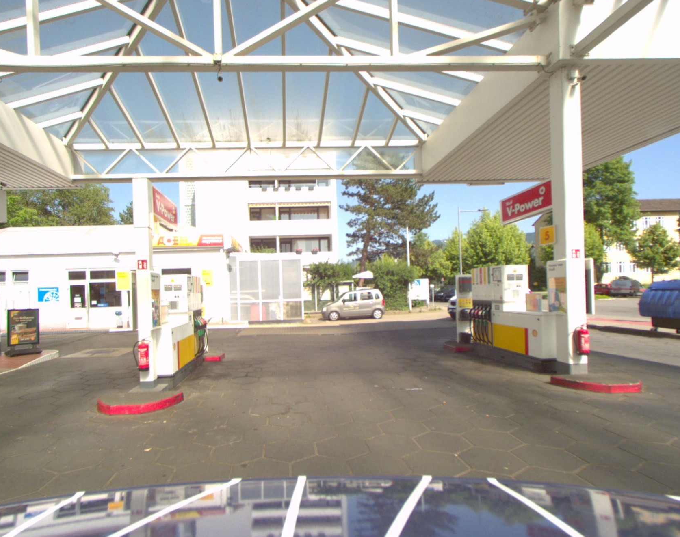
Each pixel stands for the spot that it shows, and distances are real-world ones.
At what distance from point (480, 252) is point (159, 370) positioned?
107 feet

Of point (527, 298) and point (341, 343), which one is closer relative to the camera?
point (527, 298)

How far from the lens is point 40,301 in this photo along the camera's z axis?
52.0 feet

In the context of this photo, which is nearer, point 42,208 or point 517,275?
point 517,275

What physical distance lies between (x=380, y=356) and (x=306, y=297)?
538 inches

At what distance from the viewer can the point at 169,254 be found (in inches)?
663

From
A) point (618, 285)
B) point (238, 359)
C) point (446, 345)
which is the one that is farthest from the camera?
point (618, 285)

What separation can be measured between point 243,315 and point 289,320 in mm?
2306

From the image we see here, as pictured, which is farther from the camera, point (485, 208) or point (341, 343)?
point (485, 208)

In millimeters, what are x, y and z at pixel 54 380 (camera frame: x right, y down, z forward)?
(-6012, 2342, 7049)

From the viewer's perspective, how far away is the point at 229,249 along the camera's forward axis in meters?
17.3

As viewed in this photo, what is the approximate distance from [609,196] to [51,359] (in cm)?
7211

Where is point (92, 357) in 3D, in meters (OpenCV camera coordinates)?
(-6.86, 2.44, 9.43)

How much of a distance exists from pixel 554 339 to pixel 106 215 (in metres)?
47.2

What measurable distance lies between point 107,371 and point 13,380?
5.80 feet

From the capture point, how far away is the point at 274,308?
18.0 m

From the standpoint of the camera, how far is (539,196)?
22.5ft

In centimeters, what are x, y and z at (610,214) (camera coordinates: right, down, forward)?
(3760, -736, 5696)

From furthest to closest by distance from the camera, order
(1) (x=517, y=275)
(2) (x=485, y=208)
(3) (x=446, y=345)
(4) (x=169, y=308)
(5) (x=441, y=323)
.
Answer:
(2) (x=485, y=208) → (5) (x=441, y=323) → (3) (x=446, y=345) → (1) (x=517, y=275) → (4) (x=169, y=308)

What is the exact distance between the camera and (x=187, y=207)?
1318 inches

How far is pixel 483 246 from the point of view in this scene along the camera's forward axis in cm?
3459

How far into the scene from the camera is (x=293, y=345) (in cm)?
1163

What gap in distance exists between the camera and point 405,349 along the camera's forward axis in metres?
10.2
